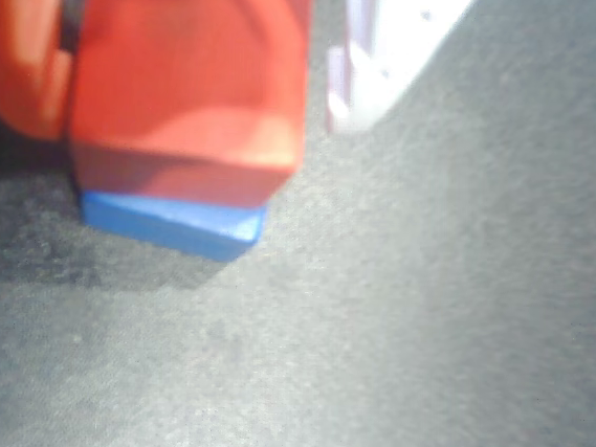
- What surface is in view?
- It is a plain, speckled grey surface.
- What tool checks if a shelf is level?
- a spirit level
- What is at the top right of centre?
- a white gripper finger
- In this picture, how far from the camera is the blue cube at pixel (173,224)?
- around 9.6 centimeters
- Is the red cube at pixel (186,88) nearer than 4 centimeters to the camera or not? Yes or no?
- no
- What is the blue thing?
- a blue block
